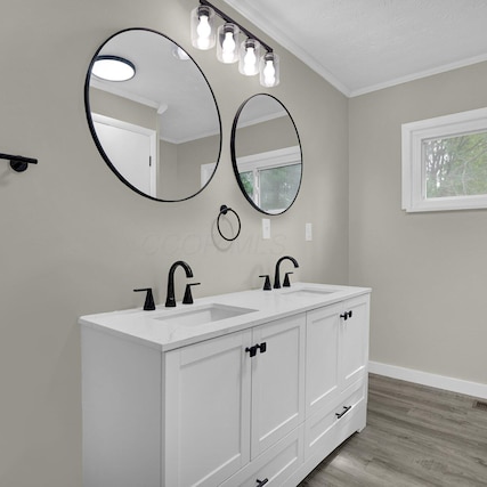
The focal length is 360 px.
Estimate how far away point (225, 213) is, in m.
2.00
